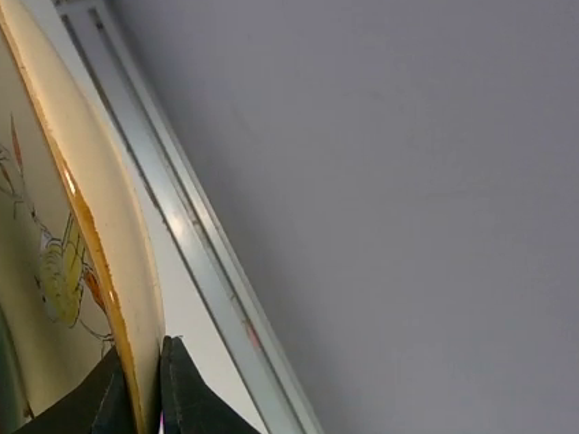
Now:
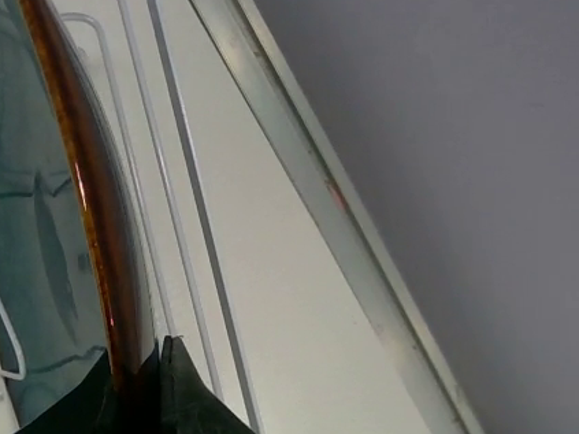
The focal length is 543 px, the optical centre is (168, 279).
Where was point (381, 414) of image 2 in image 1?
out of view
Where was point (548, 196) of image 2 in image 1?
[393, 349]
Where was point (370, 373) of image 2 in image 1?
out of view
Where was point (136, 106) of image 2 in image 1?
hidden
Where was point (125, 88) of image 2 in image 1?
hidden
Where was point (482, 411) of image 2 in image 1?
out of view
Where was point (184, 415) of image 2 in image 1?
on the gripper
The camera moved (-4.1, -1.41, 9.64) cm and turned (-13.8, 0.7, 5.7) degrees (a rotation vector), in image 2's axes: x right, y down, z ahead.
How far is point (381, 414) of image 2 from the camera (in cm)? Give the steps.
Match in image 1: out of view, so can't triangulate
Depth by eye ≈ 35.6 cm
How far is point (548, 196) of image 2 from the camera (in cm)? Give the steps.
Match in image 1: (393, 349)
Lens distortion: too large to triangulate
Depth by eye ≈ 26.0 cm
